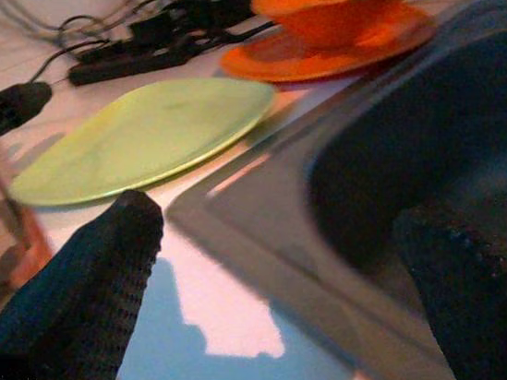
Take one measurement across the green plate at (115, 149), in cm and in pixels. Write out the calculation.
Physical span: about 23.2 cm
Opposite edges: (12, 195), (265, 84)
Span in pixels = sqrt((265 - 12)^2 + (195 - 84)^2) = 276 px
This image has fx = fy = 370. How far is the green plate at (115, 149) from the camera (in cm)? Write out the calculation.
Depth = focal length * physical span / span in pixels = 370 * 23.2 / 276 = 31.1 cm
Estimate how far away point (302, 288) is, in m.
0.161
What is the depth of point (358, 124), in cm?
27.8
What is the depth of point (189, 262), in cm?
19.7
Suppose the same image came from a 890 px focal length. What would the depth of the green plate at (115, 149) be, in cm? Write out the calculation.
Depth = focal length * physical span / span in pixels = 890 * 23.2 / 276 = 74.8 cm
